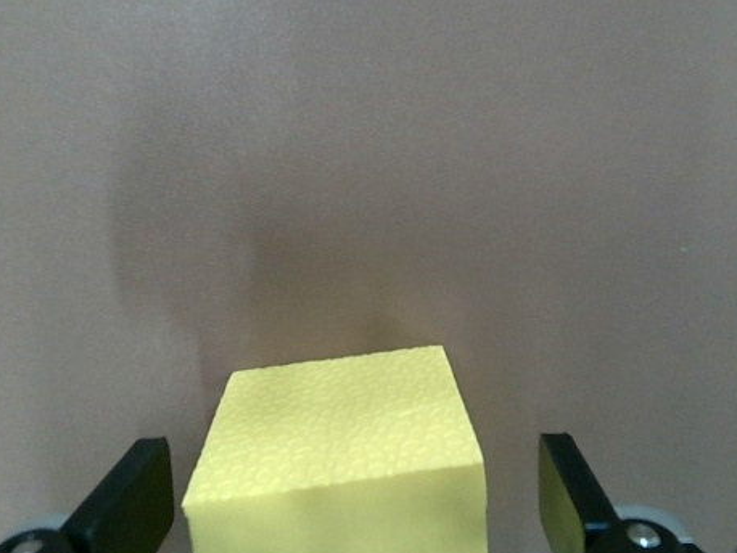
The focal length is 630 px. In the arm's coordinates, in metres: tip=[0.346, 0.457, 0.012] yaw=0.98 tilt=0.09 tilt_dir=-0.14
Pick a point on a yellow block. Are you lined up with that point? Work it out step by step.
Yellow block: pixel (337, 489)
Where the gripper would land: (355, 446)
Offset right in the image ≈ -0.001 m
Offset up in the image ≈ 0.018 m, after correcting for the viewing angle (in raw pixels, the point is below the landing spot)
Image right, in the arm's axes = (cos(yaw), sin(yaw)) = (cos(0.98), sin(0.98)) = (0.557, 0.830)
Image up, in the arm's axes = (-sin(yaw), cos(yaw)) = (-0.830, 0.557)
Move = offset right × image right + offset up × image up = -0.001 × (0.557, 0.830) + 0.018 × (-0.830, 0.557) = (-0.015, 0.009) m
Goal = tip + move = (0.346, 0.457) + (-0.015, 0.009) = (0.331, 0.466) m
Distance to move = √((-0.015)² + 0.009²) = 0.017 m
Lined up (within 0.02 m)? 0.017 < 0.02, so yes
